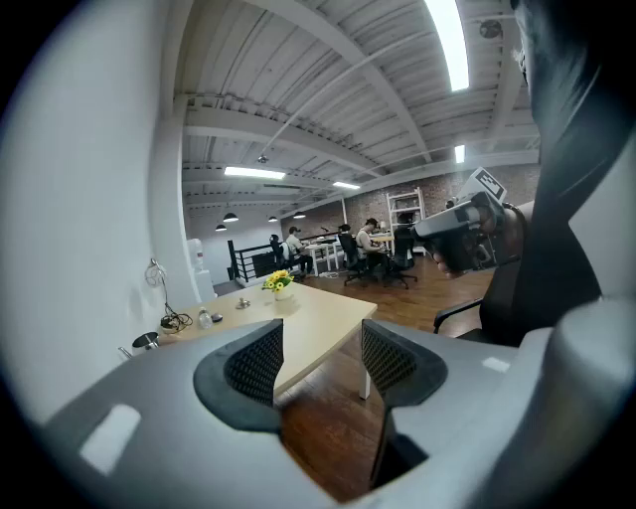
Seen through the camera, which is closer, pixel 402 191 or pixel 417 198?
pixel 417 198

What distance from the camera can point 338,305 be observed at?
730mm

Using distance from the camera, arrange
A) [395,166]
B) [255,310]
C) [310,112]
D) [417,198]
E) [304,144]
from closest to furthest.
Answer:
[255,310], [310,112], [304,144], [417,198], [395,166]

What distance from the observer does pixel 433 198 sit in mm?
3807

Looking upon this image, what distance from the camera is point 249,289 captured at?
1.14m

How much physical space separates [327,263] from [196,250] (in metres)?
3.12

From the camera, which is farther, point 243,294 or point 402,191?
point 402,191

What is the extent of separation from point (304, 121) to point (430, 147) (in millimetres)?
3159

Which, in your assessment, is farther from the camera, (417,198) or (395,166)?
(395,166)

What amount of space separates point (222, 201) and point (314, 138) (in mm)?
3796

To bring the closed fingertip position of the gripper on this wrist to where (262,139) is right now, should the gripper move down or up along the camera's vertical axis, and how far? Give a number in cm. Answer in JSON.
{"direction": "up", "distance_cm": 167.9}

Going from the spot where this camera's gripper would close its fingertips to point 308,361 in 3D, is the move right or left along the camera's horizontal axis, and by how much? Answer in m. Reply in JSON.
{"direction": "left", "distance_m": 0.042}

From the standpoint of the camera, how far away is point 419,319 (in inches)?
57.31

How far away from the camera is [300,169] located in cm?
394.3

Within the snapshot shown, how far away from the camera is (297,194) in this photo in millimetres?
5488

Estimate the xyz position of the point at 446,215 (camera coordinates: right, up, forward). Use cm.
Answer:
(16.0, 4.5, 15.3)

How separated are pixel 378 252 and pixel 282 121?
8.766ft

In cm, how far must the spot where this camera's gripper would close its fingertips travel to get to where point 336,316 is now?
58.2

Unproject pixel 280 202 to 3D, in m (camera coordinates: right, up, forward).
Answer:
(-1.532, 1.921, 5.629)

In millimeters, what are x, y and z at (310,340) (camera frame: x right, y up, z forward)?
(-33, -326, 498)

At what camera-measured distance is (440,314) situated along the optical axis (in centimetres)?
62.2

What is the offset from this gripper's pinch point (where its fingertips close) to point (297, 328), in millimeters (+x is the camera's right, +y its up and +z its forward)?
(-100, -271, 472)

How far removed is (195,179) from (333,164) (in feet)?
11.42

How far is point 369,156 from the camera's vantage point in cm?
353.1

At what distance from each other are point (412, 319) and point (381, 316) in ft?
1.26

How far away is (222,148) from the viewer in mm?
2160

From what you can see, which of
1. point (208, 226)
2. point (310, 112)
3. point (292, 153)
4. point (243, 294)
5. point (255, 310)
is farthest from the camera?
point (208, 226)
